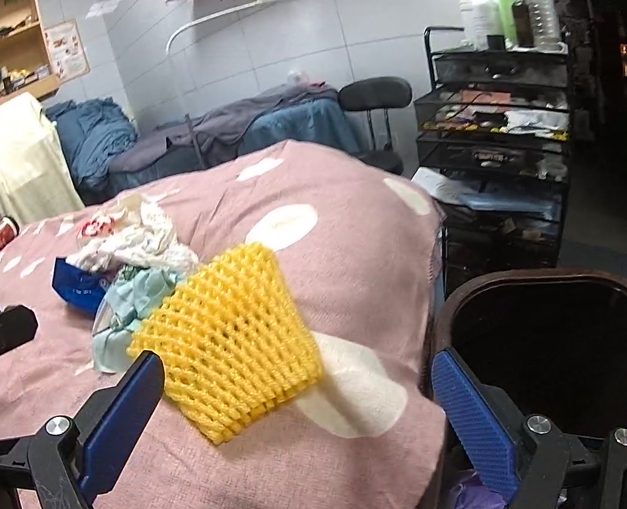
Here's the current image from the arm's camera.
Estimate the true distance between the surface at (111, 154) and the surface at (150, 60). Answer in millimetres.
approx. 992 mm
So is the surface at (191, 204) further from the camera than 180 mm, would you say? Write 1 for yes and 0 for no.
1
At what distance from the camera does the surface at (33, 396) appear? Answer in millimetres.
approx. 173 mm
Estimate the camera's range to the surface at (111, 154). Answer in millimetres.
approx. 1773 mm
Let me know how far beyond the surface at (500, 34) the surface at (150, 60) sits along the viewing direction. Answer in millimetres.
approx. 1517 mm
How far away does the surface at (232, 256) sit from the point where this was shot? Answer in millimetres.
approx. 185 mm
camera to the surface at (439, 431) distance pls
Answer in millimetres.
approx. 143 mm
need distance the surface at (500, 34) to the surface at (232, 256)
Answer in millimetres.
approx. 897 mm
